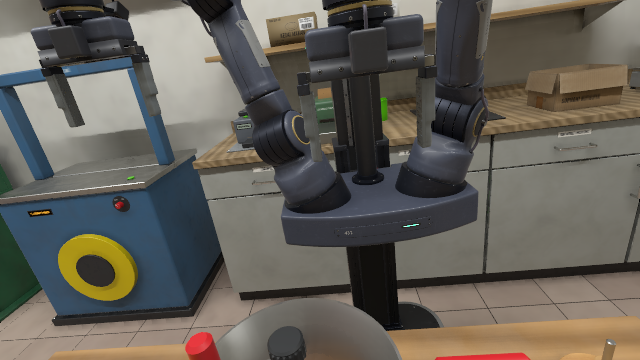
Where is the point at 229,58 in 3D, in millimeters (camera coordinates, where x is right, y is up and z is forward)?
(-192, 258, 668)

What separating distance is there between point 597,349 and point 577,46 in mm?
1946

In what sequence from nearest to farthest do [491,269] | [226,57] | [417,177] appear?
[226,57], [417,177], [491,269]

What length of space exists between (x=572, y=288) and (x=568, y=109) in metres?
0.876

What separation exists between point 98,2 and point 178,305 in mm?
1676

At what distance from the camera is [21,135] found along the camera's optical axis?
5.463ft

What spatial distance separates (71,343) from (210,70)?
5.482 ft

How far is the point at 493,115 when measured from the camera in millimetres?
1438

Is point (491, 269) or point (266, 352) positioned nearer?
point (266, 352)

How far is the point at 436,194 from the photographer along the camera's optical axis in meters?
0.709

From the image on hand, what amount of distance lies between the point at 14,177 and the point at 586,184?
3.416m

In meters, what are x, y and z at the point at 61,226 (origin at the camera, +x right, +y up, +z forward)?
(-1.296, -0.233, 1.575)

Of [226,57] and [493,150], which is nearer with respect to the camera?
[226,57]

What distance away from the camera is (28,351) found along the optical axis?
165.3 centimetres

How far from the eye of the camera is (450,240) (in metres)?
1.525

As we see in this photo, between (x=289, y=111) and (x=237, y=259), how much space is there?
3.761 feet

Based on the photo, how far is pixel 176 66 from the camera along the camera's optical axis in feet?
6.143

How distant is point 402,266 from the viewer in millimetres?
1594

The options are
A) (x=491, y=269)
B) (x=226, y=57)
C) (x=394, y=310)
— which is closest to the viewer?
(x=226, y=57)

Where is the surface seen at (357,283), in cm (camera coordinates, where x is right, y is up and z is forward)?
(13.2, -36.4, 110.5)

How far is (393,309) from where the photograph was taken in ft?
3.769

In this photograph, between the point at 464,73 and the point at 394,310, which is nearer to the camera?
the point at 464,73

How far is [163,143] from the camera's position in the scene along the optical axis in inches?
65.10
